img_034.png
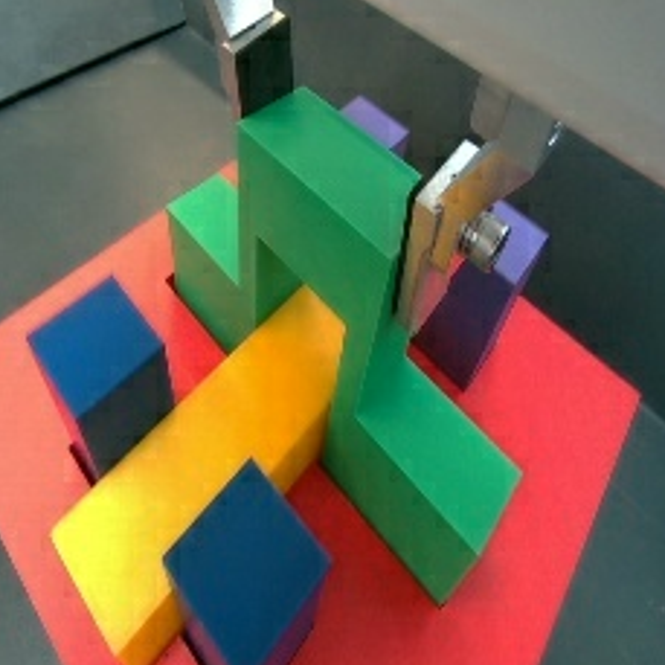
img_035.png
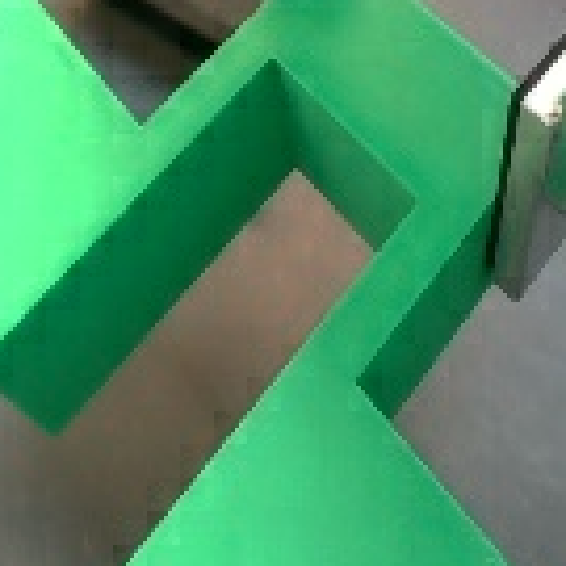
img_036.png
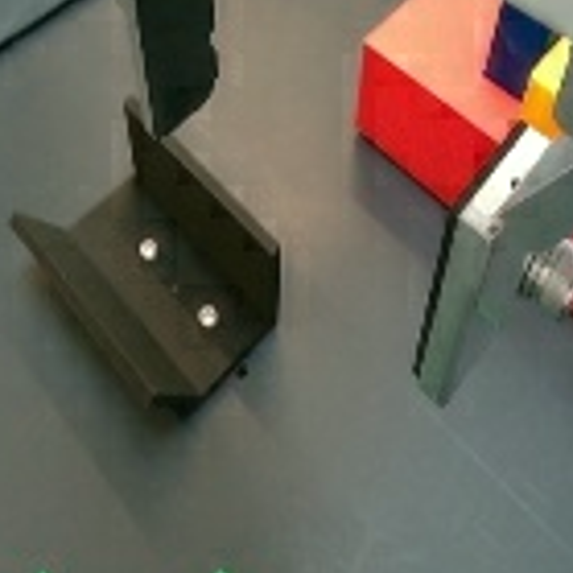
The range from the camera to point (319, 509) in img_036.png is 30.8 centimeters.
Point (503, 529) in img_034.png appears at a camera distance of 18.4 centimeters.
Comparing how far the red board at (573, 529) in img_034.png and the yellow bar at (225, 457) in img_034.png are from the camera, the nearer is the yellow bar.
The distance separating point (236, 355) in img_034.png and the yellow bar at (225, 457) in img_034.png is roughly 3.2 centimeters.
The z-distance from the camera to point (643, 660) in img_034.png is 22.1 centimeters.
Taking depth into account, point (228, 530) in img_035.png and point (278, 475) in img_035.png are 1.1 centimeters apart.
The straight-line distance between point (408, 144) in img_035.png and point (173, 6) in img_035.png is 14.7 centimeters.
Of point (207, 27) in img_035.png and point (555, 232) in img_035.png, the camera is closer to point (555, 232) in img_035.png.
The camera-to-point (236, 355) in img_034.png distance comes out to 17.2 centimeters.
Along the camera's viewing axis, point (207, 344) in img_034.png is 20.6 centimeters out.
